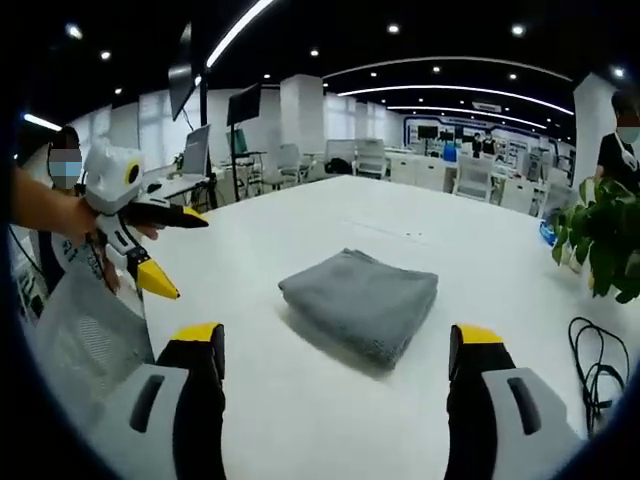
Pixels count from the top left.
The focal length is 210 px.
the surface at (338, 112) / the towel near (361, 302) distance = 635.5 centimetres
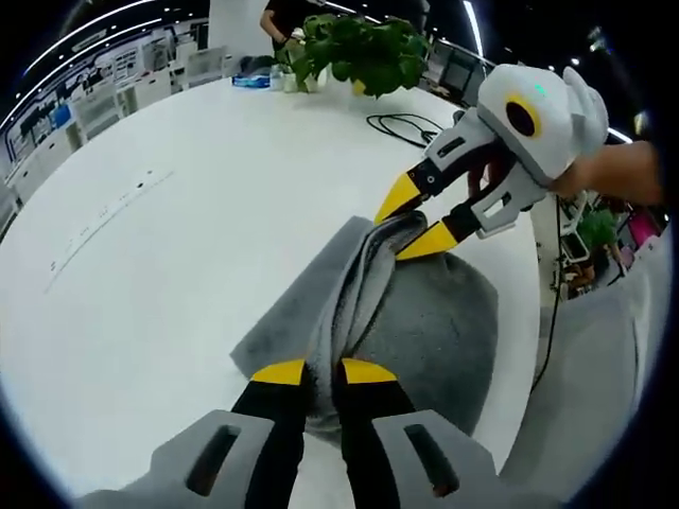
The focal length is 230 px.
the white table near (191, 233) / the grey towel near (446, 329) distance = 25.5 centimetres
